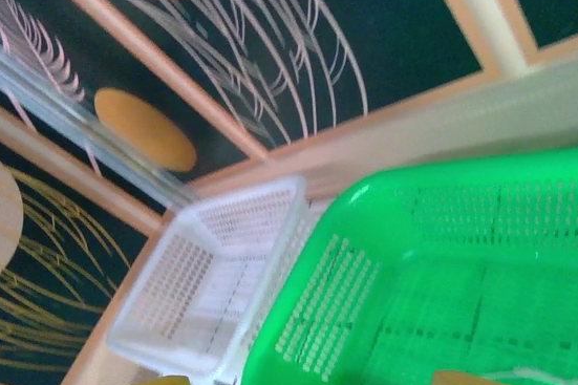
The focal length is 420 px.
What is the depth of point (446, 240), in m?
0.404
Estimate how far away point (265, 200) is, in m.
0.566
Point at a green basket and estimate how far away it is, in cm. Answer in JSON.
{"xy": [490, 266], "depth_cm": 37.0}
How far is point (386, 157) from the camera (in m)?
0.499
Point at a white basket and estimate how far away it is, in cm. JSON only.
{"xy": [212, 277], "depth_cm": 72.7}
